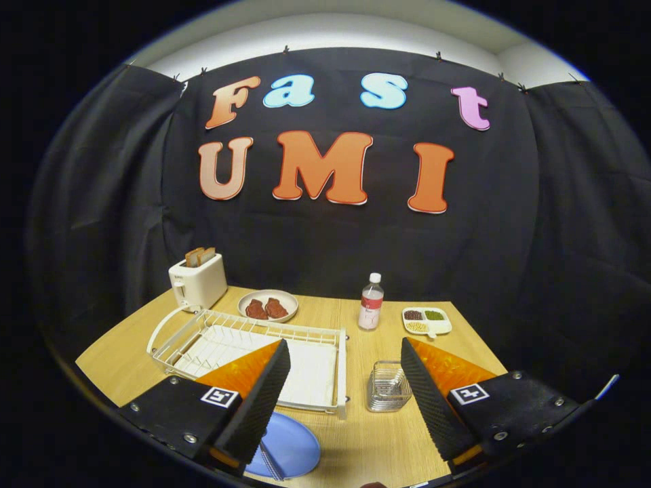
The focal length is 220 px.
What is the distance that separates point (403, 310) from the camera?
64.2 cm

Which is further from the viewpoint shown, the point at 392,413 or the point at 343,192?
the point at 343,192

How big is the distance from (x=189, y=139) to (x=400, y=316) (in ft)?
3.863

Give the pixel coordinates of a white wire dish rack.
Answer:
(228, 339)

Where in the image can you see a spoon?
[271,463]

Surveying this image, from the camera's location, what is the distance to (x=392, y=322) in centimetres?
59.6

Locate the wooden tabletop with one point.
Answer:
[378,447]

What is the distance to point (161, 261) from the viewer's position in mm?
796

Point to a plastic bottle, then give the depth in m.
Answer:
(371, 302), 0.534 m

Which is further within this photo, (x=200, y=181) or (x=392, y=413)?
(x=200, y=181)

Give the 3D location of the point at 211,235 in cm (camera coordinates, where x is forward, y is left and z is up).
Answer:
(86.7, 48.9, 4.6)

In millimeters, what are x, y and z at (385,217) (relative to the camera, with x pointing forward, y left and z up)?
(753, -208, 106)

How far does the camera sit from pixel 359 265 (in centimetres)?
80.7

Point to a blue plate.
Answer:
(293, 447)

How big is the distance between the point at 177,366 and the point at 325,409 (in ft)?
1.128

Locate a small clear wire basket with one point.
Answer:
(388, 388)

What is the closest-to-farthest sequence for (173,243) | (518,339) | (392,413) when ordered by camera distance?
(392,413), (518,339), (173,243)

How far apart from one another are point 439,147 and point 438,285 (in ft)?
2.008

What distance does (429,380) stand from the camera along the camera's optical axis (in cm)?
7.6

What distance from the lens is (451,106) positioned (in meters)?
0.595

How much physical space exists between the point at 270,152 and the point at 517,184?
95.7 centimetres

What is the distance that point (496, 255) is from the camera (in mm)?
682

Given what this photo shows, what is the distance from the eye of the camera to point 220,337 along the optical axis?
0.479m
